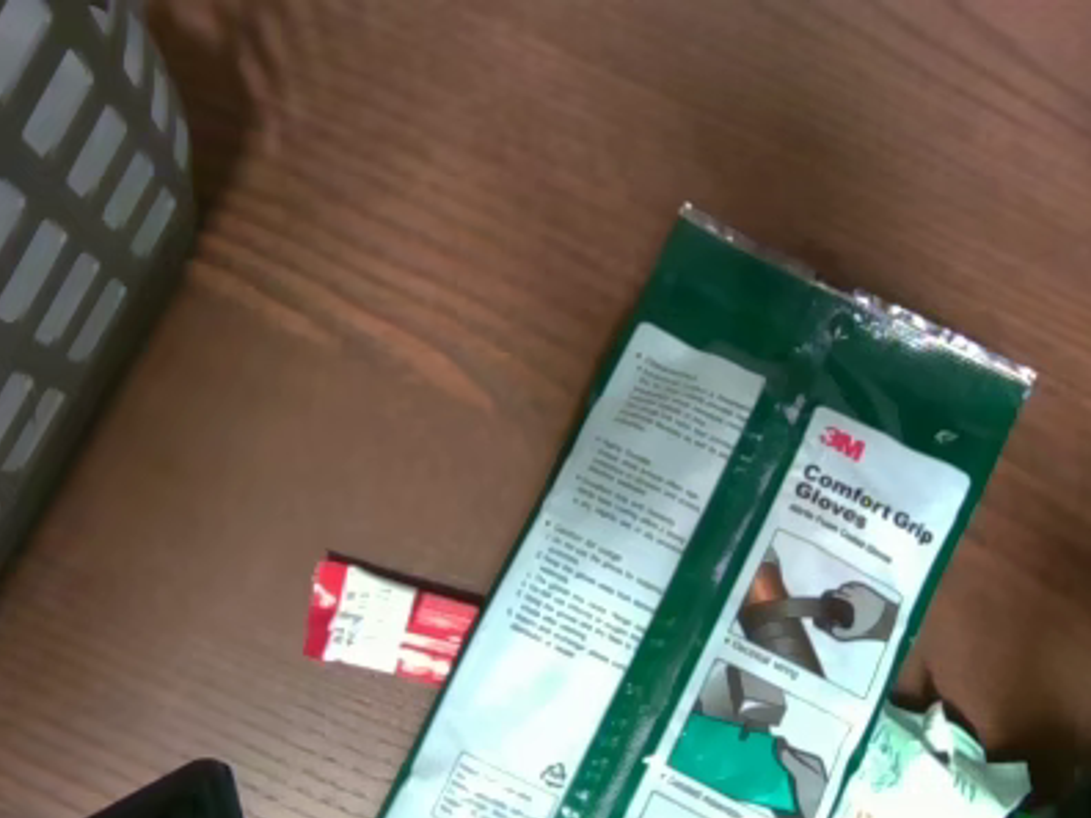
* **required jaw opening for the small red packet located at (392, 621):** 3.1 cm.
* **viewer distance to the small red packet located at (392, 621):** 30.4 cm.
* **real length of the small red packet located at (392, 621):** 5.2 cm.
